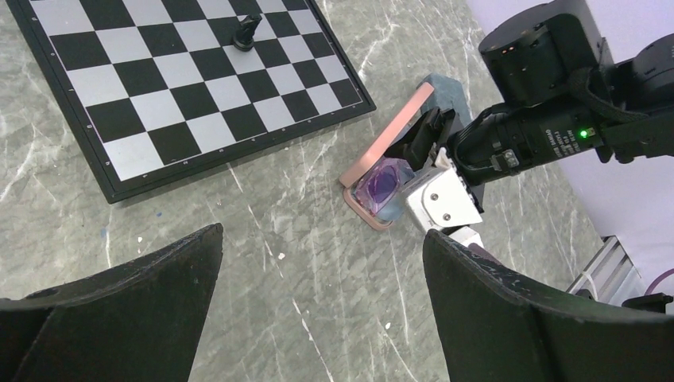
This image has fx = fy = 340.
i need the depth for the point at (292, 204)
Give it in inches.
14.6 in
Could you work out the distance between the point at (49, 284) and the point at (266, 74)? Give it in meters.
0.276 m
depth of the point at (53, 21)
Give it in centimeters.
29.7 cm
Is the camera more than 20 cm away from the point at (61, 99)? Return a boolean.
true
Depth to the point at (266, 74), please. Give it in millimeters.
384 mm
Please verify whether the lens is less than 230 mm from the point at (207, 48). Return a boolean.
false
